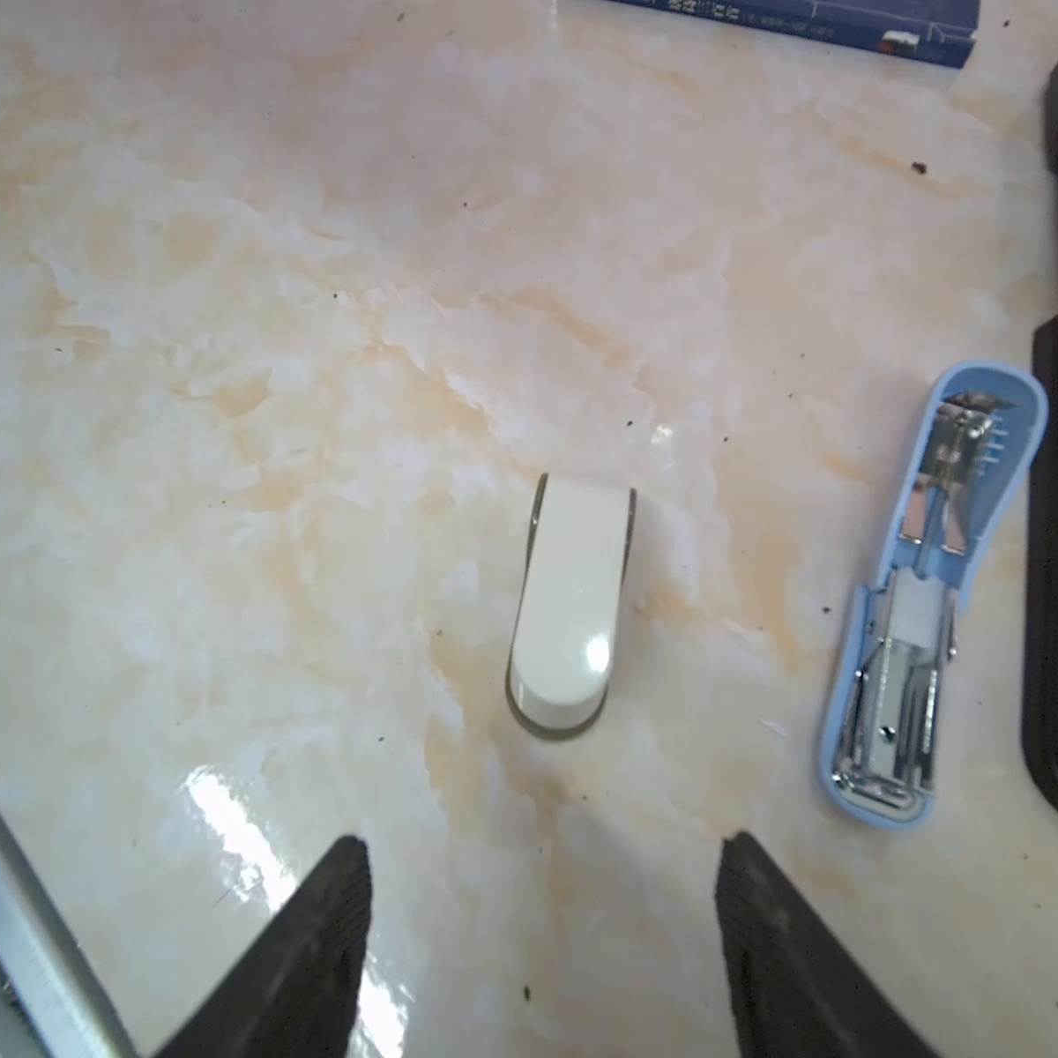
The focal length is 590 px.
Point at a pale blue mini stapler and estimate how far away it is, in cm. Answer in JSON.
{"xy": [987, 409], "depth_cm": 15.4}
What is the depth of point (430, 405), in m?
0.198
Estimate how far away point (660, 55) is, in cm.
26.3
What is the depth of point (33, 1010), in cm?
13.9
